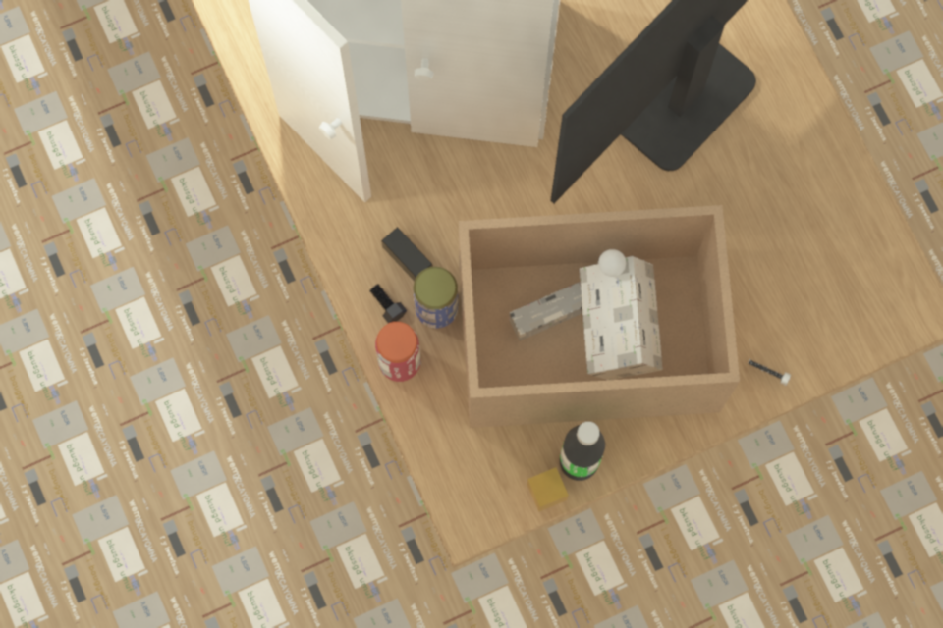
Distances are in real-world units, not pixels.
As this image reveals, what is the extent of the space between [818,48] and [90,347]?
1.56 metres

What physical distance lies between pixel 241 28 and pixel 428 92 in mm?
398

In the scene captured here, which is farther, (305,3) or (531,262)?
(531,262)

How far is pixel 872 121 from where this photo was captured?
12.737 feet

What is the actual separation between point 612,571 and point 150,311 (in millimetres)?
1017

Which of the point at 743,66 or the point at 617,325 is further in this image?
the point at 743,66

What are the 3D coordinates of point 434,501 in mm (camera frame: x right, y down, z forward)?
(-55, 282, 2925)

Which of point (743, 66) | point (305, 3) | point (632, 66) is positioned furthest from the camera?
point (743, 66)

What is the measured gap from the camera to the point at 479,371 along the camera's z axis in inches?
117.01

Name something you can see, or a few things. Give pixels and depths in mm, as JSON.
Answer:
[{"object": "bolt", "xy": [776, 374], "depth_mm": 2962}, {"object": "box", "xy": [621, 321], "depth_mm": 2858}]

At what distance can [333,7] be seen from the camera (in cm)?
277.4

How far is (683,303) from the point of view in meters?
3.00

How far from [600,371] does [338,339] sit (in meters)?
1.01

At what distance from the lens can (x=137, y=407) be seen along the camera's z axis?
3.73m

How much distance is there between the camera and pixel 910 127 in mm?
3879

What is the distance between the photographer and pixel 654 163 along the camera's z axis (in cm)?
305.3

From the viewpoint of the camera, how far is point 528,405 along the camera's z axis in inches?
110.99

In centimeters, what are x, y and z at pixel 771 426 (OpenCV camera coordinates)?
(57.2, 21.5, 372.9)
